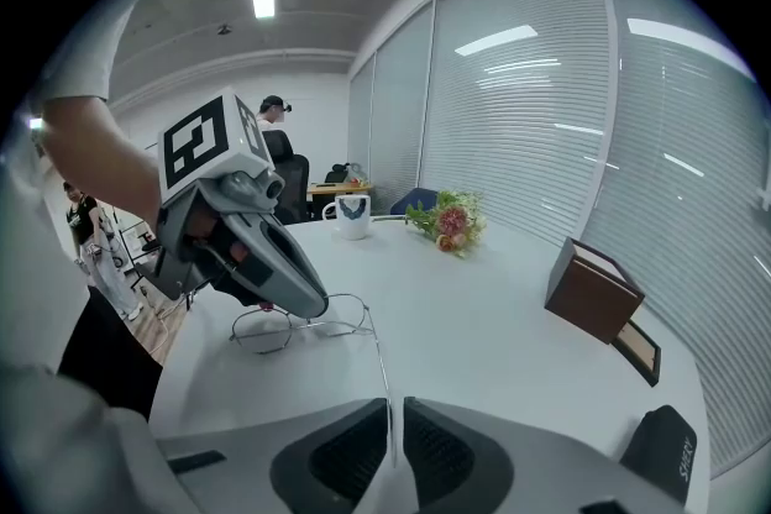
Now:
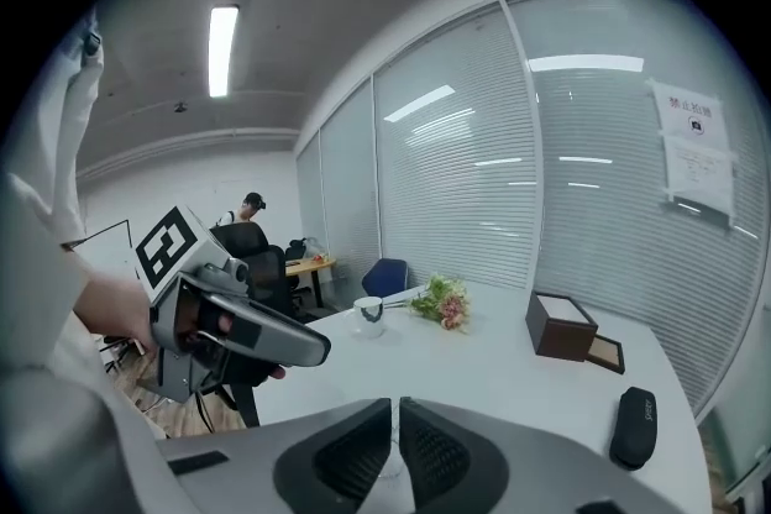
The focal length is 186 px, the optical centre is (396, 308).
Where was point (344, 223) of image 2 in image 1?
[387, 149]
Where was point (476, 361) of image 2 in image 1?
[454, 285]
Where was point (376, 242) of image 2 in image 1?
[414, 173]
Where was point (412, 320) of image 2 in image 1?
[408, 236]
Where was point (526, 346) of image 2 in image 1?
[538, 297]
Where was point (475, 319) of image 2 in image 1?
[483, 251]
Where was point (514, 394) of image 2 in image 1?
[482, 336]
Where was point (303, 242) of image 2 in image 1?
[346, 167]
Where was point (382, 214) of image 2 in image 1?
[426, 141]
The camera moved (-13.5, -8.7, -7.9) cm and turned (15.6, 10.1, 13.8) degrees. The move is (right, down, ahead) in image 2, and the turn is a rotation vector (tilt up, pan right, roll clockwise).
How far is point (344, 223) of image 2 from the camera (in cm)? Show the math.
Match in image 1: (387, 149)
Lens distortion: too large to triangulate
Depth by eye: about 186.7 cm
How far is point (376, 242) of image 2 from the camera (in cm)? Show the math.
Match in image 1: (414, 173)
Lens distortion: too large to triangulate
Depth by eye: about 154.9 cm
